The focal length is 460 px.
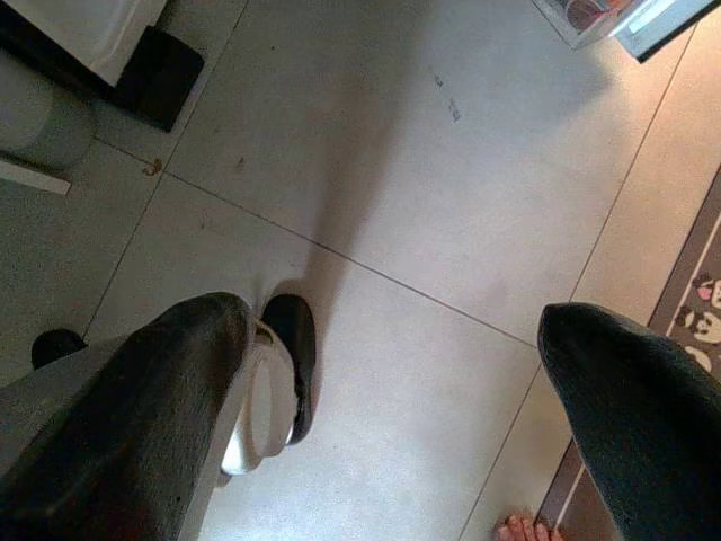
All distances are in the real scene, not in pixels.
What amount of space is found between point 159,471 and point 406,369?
1.847ft

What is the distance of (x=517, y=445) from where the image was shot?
605 mm

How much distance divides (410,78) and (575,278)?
34.6 cm

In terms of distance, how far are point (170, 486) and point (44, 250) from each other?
67.9 cm

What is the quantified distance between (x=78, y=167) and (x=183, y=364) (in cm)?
66.4

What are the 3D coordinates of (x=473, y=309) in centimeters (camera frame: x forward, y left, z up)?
(60.6, -14.9, -6.0)

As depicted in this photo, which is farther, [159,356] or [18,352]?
[18,352]

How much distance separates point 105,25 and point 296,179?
0.917 feet

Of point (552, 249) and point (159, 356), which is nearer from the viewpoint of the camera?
point (159, 356)

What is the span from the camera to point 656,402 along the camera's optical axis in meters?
0.064

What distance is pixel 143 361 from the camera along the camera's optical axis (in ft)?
0.222

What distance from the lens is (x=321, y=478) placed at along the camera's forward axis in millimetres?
613

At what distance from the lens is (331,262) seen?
61.1cm

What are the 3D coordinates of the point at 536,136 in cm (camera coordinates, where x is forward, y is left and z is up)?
(60.9, -23.5, 17.1)

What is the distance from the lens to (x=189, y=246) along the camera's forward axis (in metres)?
0.612

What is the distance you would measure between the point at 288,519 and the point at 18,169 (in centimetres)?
55.1

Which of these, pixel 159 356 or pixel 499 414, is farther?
pixel 499 414

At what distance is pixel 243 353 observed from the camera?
0.106 m

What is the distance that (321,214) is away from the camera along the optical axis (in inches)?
24.02

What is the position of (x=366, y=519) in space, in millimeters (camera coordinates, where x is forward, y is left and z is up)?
(611, -7, -343)

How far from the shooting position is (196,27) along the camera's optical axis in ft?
1.985
